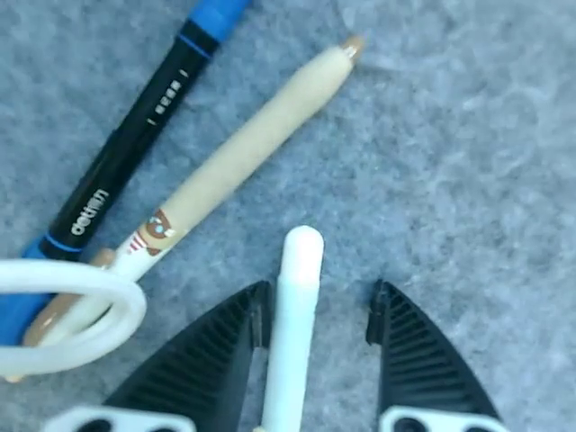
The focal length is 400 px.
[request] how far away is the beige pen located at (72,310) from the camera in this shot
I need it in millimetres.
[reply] ~118 mm.
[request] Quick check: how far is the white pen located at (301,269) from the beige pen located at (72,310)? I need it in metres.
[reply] ~0.068 m.
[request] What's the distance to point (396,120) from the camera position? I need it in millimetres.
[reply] ~111 mm.
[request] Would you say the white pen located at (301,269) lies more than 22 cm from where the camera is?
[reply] No.
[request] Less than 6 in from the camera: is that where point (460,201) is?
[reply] Yes.
